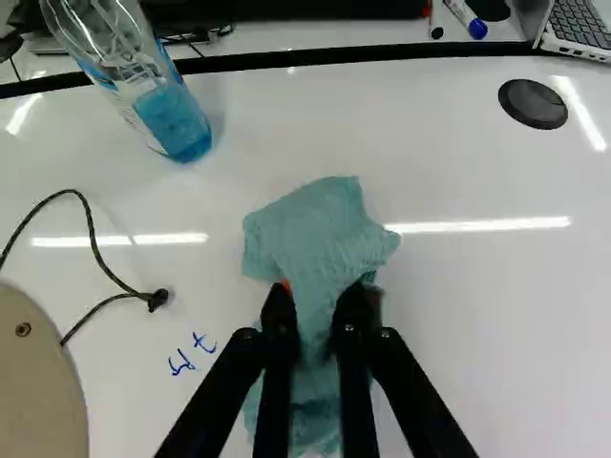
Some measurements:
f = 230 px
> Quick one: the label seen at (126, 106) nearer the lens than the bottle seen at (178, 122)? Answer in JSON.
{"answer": true}
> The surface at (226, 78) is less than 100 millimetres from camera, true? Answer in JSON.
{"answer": false}
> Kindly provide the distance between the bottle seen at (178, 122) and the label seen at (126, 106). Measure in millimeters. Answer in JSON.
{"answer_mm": 41}
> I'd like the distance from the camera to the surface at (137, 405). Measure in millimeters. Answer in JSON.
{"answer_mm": 179}
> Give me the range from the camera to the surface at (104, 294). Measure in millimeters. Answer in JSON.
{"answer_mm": 212}
